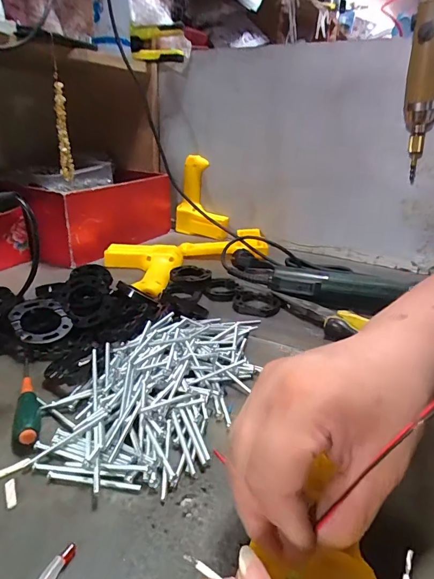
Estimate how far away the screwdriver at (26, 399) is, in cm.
31.4
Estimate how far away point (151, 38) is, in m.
0.66
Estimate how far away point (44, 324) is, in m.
0.38
